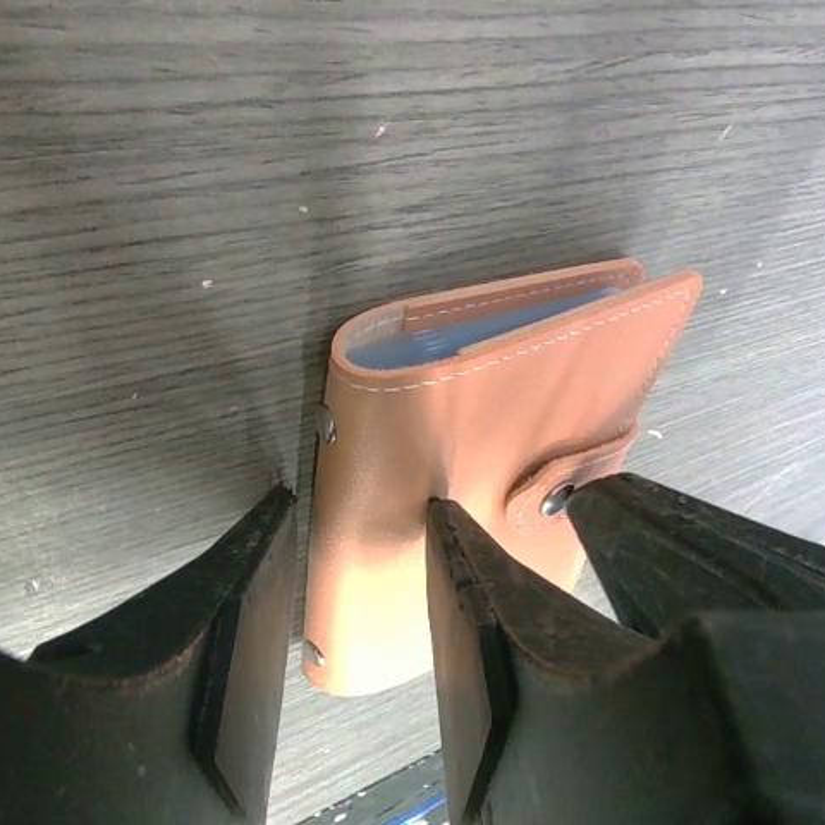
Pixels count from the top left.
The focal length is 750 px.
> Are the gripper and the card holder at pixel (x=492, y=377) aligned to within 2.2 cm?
No
